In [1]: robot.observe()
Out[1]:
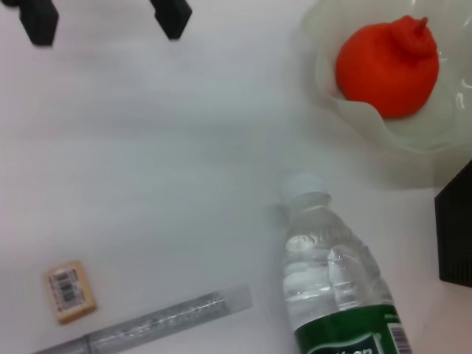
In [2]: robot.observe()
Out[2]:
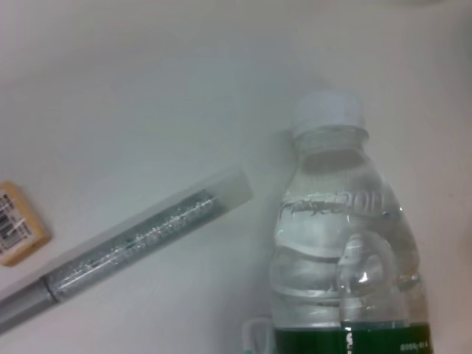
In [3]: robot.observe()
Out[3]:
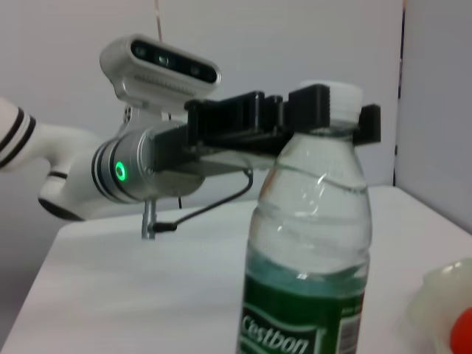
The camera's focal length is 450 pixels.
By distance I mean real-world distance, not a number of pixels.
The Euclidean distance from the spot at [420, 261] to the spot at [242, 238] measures 24.4 cm.
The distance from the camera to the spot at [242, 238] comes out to 66.5 cm.
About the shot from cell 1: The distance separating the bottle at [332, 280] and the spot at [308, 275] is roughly 1.4 cm.
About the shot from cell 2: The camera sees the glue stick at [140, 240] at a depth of 20.2 cm.
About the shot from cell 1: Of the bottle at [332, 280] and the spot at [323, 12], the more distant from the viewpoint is the spot at [323, 12].
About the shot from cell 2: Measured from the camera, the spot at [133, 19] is 24.0 cm away.
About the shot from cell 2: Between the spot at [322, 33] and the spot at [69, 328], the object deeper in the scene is the spot at [322, 33].
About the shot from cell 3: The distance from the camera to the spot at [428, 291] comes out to 42.7 cm.
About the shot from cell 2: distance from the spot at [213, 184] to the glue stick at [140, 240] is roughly 4.4 cm
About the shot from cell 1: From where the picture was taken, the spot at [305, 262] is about 26.0 cm away.
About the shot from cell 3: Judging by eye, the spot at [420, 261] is 57.9 cm from the camera.
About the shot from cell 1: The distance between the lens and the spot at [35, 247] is 28.9 cm.
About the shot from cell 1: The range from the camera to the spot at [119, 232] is 30.2 cm.
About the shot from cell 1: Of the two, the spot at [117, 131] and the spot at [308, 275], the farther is the spot at [117, 131].
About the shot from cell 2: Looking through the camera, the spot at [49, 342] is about 19.5 cm away.
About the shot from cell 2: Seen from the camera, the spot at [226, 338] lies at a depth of 20.1 cm.
